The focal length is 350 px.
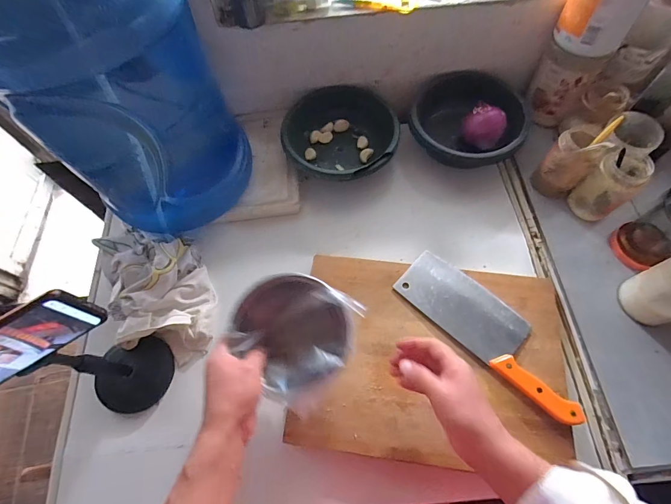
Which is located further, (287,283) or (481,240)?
(481,240)

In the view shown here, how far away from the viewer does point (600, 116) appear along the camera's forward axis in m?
0.60

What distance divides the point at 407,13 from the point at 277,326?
0.53m

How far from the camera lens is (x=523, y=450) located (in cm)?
32.9

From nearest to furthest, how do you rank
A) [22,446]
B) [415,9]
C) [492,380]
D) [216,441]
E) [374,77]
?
[216,441] → [492,380] → [415,9] → [374,77] → [22,446]

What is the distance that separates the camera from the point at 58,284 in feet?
5.33

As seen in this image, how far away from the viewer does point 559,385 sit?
19.13 inches

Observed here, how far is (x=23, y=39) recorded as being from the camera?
39.0 centimetres

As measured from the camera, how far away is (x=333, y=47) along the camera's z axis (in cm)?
62.9

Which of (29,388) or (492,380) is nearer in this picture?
(492,380)

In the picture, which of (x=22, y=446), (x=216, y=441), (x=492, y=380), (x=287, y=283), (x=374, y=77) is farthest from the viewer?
(x=22, y=446)

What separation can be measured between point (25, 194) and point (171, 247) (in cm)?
151.4

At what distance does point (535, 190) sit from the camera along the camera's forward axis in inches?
24.57

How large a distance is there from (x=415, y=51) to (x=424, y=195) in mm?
261

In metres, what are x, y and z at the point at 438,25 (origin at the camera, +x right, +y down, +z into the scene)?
(0.178, -0.392, 0.608)

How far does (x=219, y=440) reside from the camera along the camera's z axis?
0.34 m

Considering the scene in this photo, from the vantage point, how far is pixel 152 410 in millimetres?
519

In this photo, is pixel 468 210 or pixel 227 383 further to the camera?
pixel 468 210

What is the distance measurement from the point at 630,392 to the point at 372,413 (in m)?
0.36

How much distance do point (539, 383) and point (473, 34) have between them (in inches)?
23.00

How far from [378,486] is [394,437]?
4.21 inches

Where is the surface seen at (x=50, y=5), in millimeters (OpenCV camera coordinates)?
(-321, -278, 396)

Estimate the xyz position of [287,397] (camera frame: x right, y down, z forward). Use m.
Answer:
(-0.054, 0.162, 0.390)
